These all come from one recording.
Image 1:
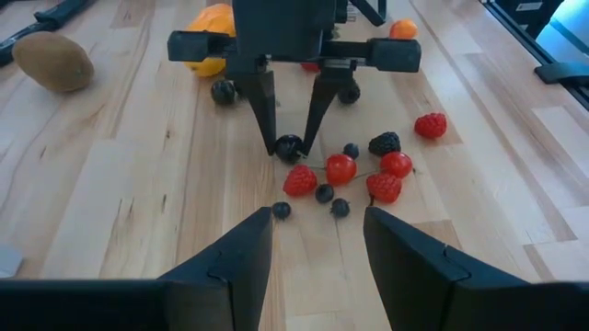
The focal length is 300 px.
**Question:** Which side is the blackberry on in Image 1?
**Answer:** Right

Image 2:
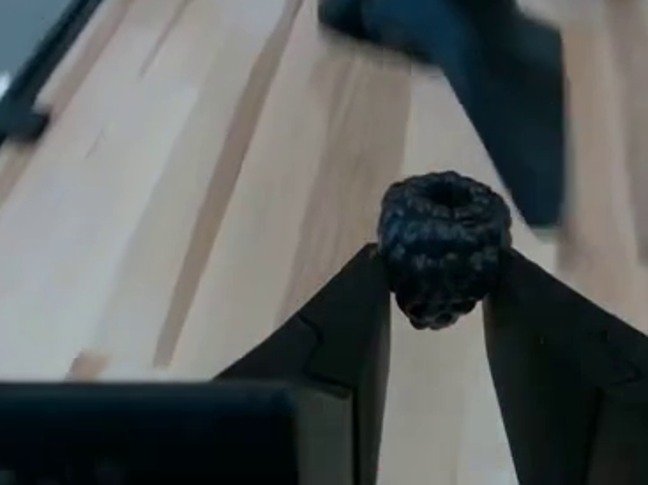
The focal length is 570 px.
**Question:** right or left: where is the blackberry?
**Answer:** Right

